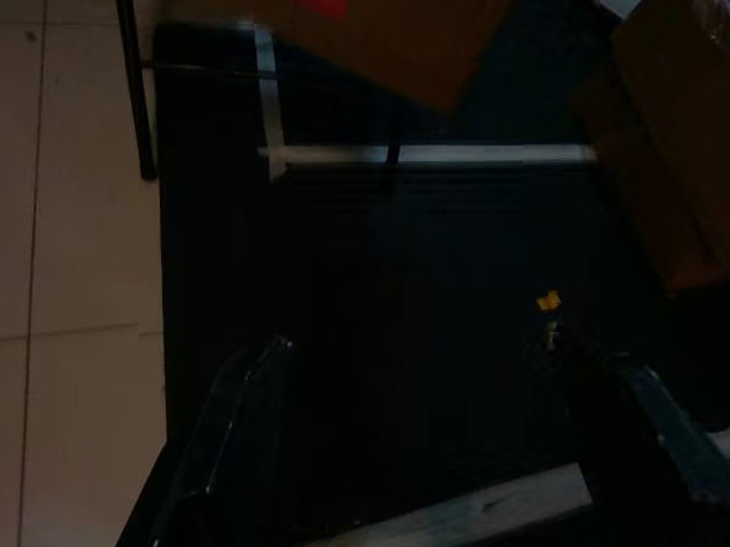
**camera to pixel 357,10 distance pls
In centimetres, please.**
40.8 cm.

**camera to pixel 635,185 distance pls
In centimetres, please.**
89.9 cm.

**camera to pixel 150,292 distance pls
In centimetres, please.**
75.5 cm.

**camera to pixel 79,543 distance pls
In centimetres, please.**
64.1 cm.

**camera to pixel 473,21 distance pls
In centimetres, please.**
38.3 cm.

